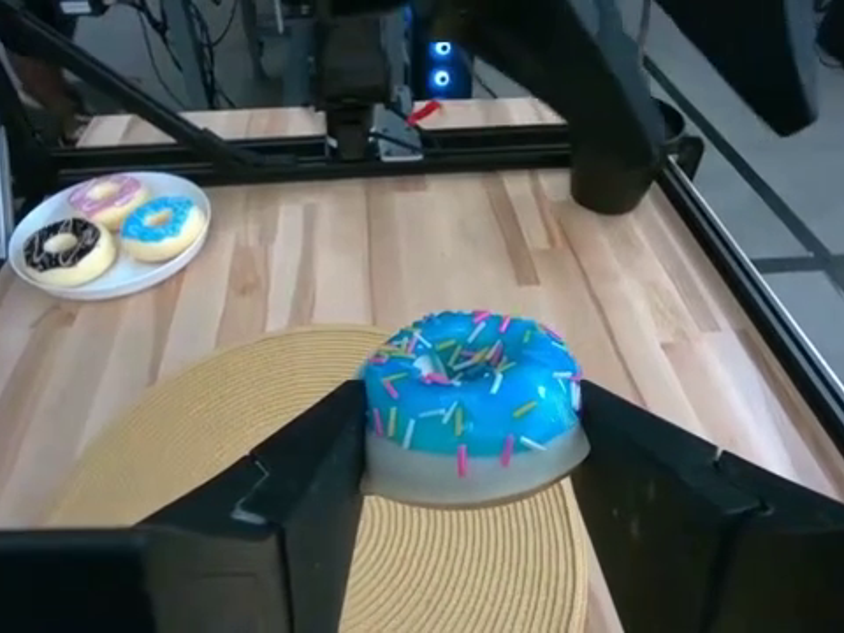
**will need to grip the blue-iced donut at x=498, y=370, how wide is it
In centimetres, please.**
3.4 centimetres.

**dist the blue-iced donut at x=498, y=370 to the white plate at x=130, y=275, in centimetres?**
54.6 centimetres.

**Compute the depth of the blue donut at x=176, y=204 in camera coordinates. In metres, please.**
0.588 metres.

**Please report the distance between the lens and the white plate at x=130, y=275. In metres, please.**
0.552 metres.

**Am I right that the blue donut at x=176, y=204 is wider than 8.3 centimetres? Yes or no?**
No.

